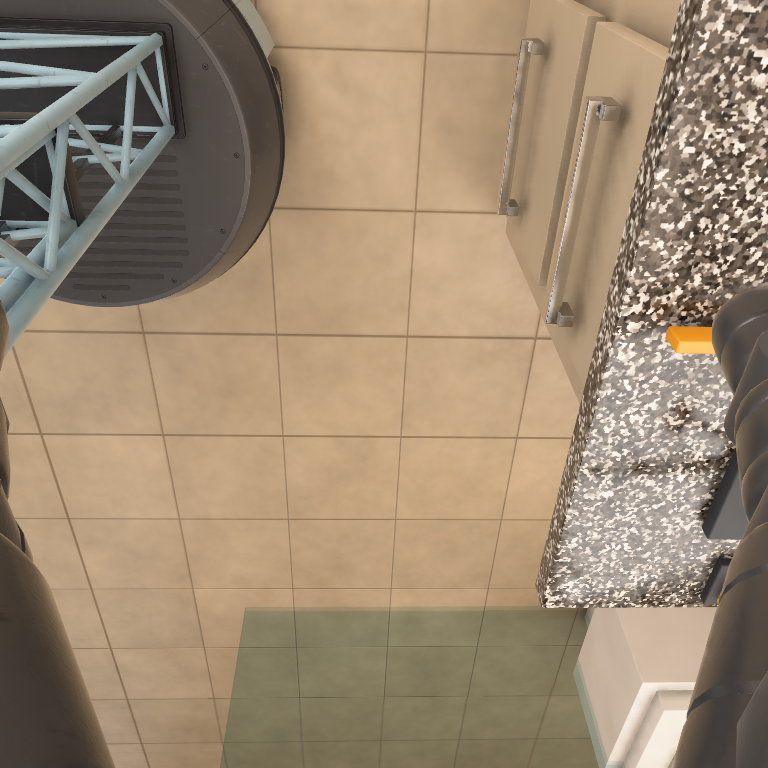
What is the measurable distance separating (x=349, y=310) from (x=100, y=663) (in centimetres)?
157.8

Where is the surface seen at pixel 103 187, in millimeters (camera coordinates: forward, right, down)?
(1067, -433, -303)

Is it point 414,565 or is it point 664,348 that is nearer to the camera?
point 664,348

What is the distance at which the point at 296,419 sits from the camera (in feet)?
5.659

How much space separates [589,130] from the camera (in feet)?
2.329

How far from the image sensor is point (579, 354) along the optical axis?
0.840m

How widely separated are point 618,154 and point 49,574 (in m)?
1.964

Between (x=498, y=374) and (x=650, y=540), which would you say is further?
(x=498, y=374)

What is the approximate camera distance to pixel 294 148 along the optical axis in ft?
4.394

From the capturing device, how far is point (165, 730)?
254.7cm

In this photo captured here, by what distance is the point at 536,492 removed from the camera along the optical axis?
6.224 ft

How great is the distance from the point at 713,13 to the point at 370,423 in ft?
4.438

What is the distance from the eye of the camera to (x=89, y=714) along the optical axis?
77 millimetres

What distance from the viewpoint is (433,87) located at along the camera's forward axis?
1283 millimetres

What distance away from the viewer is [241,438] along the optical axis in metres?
1.755

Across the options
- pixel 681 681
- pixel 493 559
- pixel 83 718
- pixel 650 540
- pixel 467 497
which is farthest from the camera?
pixel 493 559

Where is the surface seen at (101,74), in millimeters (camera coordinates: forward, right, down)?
(724, -296, -324)

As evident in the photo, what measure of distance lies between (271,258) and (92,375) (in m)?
0.535

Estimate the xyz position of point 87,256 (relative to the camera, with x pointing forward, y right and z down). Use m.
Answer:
(1.134, -0.486, -0.209)

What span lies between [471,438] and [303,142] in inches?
33.15

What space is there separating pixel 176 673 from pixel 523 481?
4.518 ft

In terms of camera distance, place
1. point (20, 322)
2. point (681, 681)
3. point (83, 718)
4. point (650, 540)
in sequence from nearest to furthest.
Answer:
point (83, 718) < point (20, 322) < point (650, 540) < point (681, 681)

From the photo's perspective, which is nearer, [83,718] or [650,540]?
[83,718]
